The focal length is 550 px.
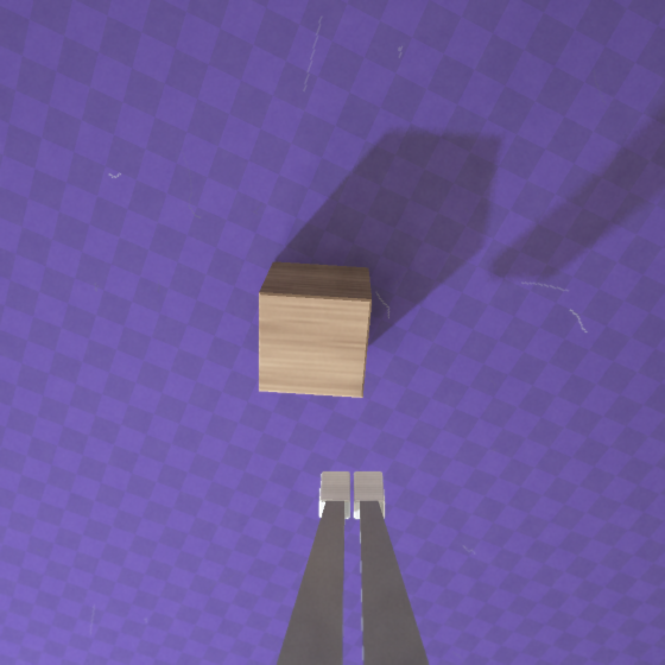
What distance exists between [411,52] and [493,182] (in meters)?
0.05

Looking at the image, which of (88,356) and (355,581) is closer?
(88,356)

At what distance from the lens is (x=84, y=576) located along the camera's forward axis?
0.27 meters

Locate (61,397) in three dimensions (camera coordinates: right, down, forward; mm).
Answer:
(-112, 27, 228)

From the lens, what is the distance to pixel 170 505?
0.817 ft

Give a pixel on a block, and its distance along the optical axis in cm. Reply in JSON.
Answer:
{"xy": [314, 329], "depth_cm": 17.4}

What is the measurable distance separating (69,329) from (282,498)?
11.4 centimetres

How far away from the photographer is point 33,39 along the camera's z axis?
17.5 cm

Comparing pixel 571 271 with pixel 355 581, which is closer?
pixel 571 271

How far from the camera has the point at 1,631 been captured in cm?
28.5

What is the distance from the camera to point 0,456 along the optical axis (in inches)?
9.48

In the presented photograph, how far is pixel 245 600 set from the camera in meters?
0.27

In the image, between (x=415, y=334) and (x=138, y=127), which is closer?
(x=138, y=127)

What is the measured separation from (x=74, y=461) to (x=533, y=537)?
208 millimetres

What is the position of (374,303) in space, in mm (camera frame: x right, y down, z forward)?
(16, -11, 207)

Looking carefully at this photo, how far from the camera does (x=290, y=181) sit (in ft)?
0.62

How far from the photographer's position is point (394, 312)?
0.21 metres

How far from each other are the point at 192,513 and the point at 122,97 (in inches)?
6.86
